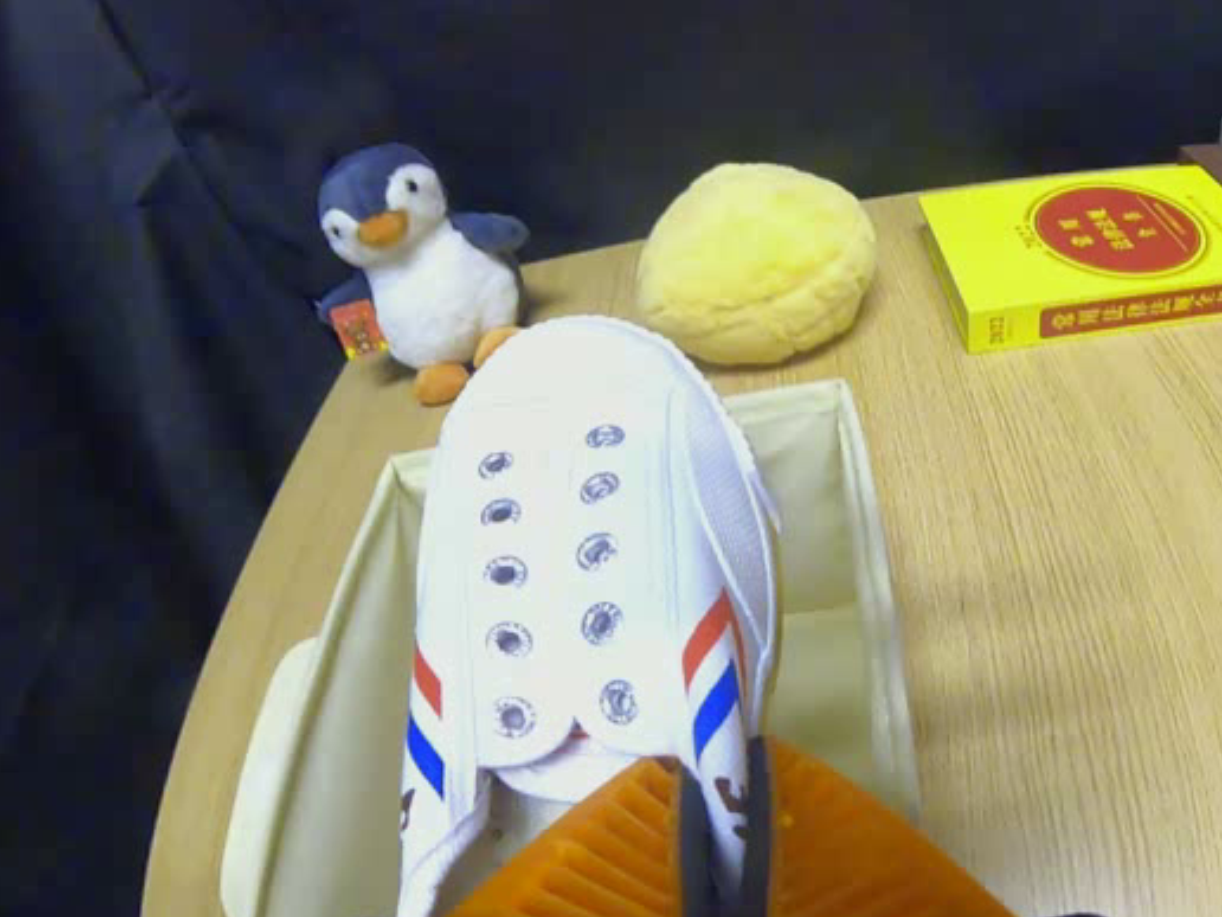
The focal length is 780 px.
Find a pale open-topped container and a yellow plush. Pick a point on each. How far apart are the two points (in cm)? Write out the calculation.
Pale open-topped container: at (306, 882), depth ≈ 17.4 cm
Yellow plush: at (759, 259), depth ≈ 47.9 cm
Difference in the image plane ≈ 31.9 cm
Depth difference = 47.9 - 17.4 = 30.5 cm
Straight-line distance = √(difference in the image plane² + depth difference²) = √(31.9² + 30.5²) = 44.1 cm
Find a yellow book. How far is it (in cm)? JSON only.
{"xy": [1116, 247], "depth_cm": 50.3}
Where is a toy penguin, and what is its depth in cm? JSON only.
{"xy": [444, 271], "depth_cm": 56.7}
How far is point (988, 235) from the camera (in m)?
0.547
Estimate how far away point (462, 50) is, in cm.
68.7
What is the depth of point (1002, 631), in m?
0.355
